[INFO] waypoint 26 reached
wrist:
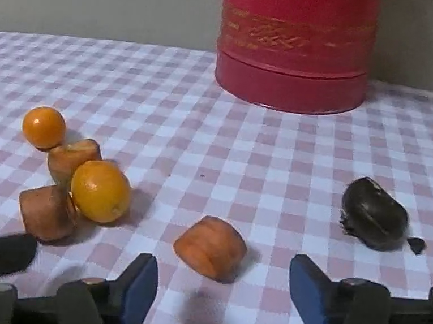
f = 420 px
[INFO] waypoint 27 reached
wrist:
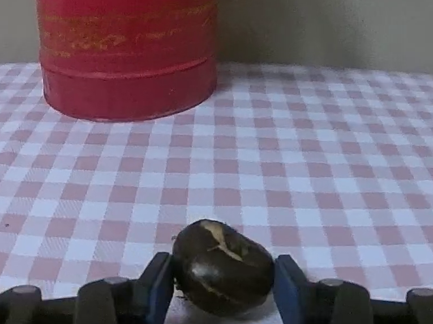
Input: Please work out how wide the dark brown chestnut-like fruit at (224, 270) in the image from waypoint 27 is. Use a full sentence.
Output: To fit around the dark brown chestnut-like fruit at (224, 270) in the image from waypoint 27, the fingers should spread 3.7 centimeters.
